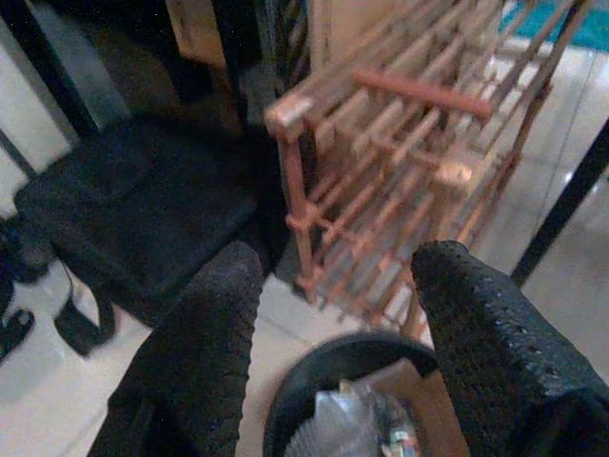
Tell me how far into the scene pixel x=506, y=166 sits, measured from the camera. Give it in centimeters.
~75.5 cm
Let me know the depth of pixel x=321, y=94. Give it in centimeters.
~44.8 cm
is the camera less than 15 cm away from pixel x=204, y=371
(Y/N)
Y
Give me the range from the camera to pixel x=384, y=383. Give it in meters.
~0.464 m
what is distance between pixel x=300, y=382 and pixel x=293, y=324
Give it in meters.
~0.261 m
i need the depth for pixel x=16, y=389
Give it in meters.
~0.683 m
